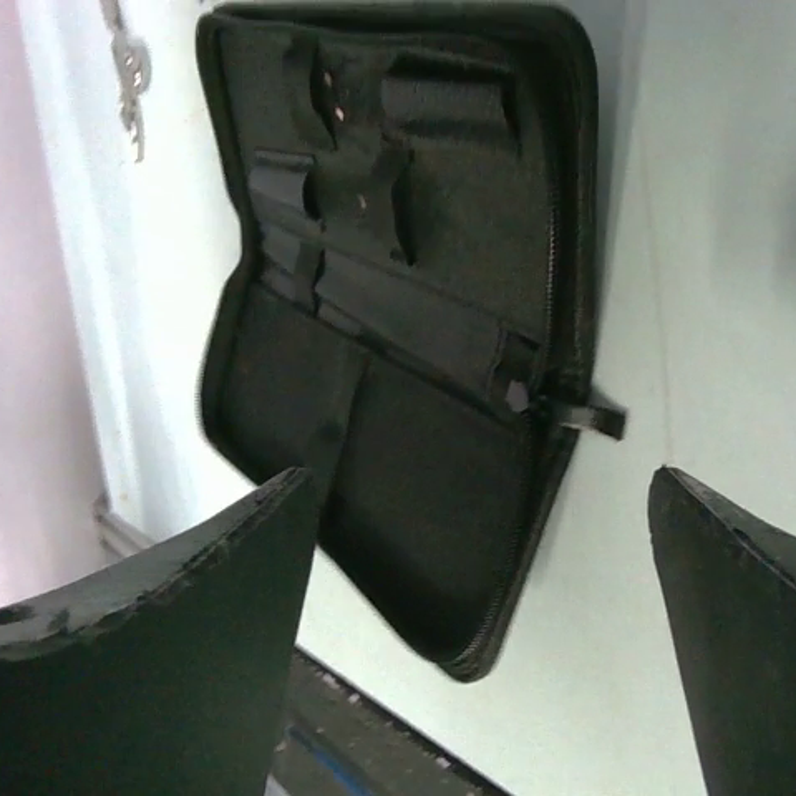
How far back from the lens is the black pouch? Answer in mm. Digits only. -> 270
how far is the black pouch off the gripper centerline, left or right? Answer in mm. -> left 32
